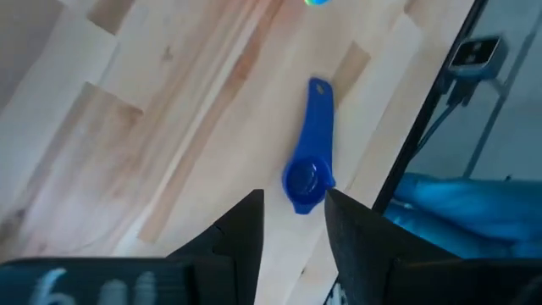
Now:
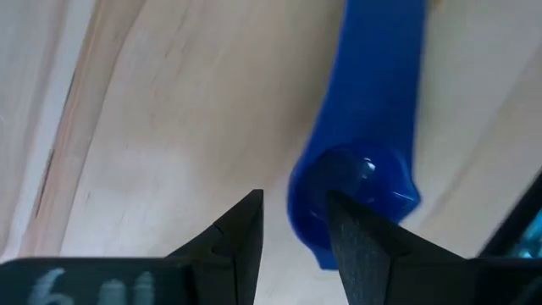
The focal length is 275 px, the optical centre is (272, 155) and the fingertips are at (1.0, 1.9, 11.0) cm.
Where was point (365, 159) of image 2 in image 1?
[312, 165]
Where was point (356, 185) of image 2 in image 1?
[310, 179]
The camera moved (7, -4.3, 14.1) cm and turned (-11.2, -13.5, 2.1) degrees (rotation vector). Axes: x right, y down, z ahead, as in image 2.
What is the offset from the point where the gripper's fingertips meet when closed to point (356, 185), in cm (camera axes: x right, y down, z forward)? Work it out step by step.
In image 1: (310, 179)
Lens distortion: small
With the camera's turn undone = (310, 179) rotated by (11.2, 13.5, -2.1) degrees = (380, 122)
Shift in y = 122 - 185 = -63 px
Pixels from centre = 122 - 155 = -33 px
Depth = (focal length · move down - pixels from centre · move ahead) / shift = (275 · (-4.3) - (-33) · 14.1) / (-63) = (-1182.5 - (-465.3)) / (-63) = -717.2 / (-63) = 11.4 cm
Right of the camera = (x - centre x) · depth / focal length = (356 - 272) · 11.4 / 275 = 3.5 cm
Down from the camera = (y - centre y) · depth / focal length = (185 - 155) · 11.4 / 275 = 1.2 cm
Offset = (right, down, depth) - fingertips = (3.5, 1.2, 11.4) - (1.0, 1.9, 11.0) = (2.5, -0.7, 0.4) cm
Is that point where the fingertips would close? maybe
